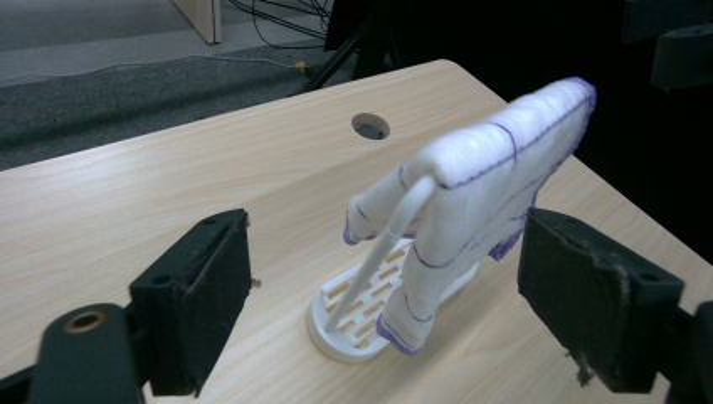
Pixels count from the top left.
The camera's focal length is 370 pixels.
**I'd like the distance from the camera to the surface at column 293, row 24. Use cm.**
173.1 cm

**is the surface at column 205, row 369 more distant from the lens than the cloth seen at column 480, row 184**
No

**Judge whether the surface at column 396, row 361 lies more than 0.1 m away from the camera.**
Yes

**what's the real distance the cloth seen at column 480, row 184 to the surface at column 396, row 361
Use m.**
0.193 m

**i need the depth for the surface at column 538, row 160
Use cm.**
17.9 cm

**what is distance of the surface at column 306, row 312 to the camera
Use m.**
0.288 m

